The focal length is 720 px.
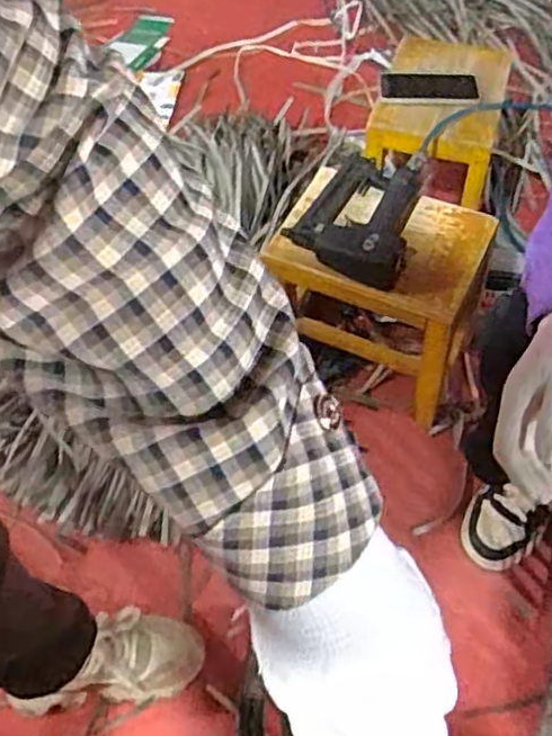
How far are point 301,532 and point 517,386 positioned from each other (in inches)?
13.96

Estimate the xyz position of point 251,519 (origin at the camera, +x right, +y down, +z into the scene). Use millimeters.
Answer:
(-8, 53, 262)

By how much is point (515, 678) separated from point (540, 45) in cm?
138.8

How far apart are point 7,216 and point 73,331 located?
0.043 metres

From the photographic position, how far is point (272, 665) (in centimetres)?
29.3

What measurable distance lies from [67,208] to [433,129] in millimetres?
961

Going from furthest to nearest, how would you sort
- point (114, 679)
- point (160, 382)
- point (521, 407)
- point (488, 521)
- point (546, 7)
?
point (546, 7), point (488, 521), point (114, 679), point (521, 407), point (160, 382)

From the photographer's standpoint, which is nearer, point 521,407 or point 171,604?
point 521,407

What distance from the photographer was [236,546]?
266mm

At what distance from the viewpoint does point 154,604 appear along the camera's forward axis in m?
1.007

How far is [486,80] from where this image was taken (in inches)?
44.94

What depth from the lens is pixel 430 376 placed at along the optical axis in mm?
1150

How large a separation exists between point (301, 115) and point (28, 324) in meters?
1.425

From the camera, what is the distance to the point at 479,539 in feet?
3.207

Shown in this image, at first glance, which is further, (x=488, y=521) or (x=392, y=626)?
(x=488, y=521)

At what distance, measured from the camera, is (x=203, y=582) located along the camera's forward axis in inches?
39.72

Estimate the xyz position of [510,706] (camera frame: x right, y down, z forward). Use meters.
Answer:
(0.278, 0.397, 0.880)

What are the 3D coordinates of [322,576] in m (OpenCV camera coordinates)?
(0.018, 0.076, 0.274)

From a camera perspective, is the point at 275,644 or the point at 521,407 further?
the point at 521,407

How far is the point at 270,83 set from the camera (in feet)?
5.501

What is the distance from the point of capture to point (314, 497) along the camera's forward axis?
10.56 inches

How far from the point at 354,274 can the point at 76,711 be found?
63.2 centimetres

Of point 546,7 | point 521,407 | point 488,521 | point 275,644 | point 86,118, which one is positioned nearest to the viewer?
point 86,118
